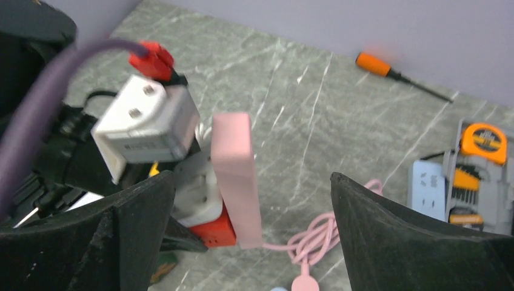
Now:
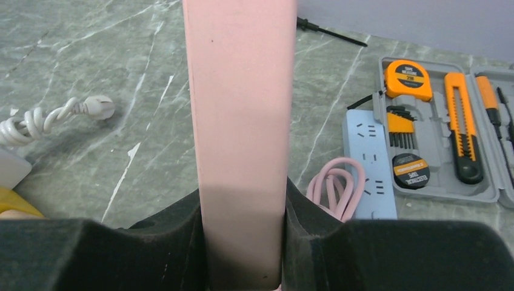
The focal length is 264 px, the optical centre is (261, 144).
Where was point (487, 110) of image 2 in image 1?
out of view
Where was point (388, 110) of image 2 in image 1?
[457, 166]
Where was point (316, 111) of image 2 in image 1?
[392, 155]
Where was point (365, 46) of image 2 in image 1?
[451, 102]
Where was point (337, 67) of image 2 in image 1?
[420, 119]
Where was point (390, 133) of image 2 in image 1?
[454, 187]
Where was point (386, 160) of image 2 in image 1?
[443, 209]
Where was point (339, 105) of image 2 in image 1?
[413, 153]
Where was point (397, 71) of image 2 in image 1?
[475, 133]
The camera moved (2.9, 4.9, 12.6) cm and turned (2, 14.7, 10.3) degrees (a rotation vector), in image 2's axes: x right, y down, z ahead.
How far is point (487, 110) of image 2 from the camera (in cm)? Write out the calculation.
Same point in image 1: out of view, so can't triangulate
Depth by eye ~ 34.3 cm
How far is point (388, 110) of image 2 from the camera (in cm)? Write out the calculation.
Same point in image 1: (457, 166)
Lens distortion: small
Corrected for the turn = (457, 166) rotated by (-2, -14.7, -10.3) degrees = (369, 147)
Shift in y = 147 - 110 = 37 px
Pixels from centre = 147 - 144 = 3 px
Depth = (focal length * move down - pixels from centre * move ahead) / shift = (264 * 4.9 - 3 * 12.6) / 37 = (1293.6 - 37.8) / 37 = 1255.8 / 37 = 33.9 cm
